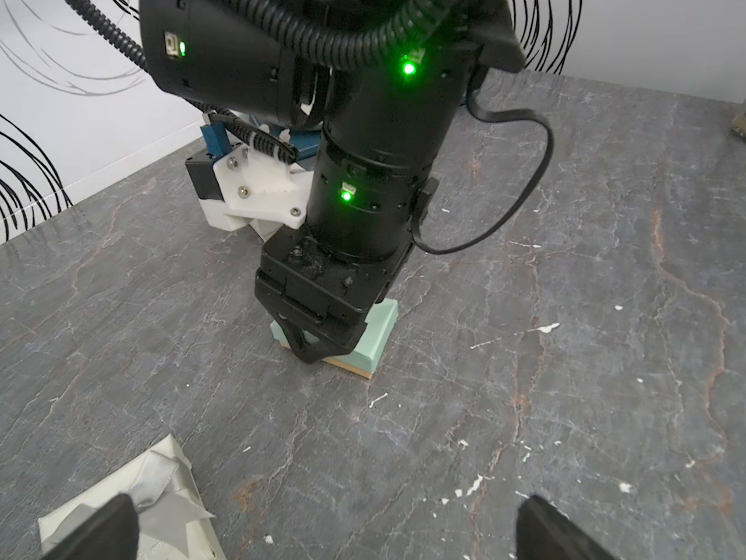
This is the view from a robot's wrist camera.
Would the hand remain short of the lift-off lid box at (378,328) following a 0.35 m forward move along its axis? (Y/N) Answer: N.
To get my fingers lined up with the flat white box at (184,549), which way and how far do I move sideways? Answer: Left 0.068 m.
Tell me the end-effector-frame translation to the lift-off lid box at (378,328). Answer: Right 0.034 m, down 0.060 m, forward 0.166 m.
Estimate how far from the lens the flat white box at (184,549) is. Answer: About 0.186 m.
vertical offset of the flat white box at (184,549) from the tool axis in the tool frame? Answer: Down 0.101 m.
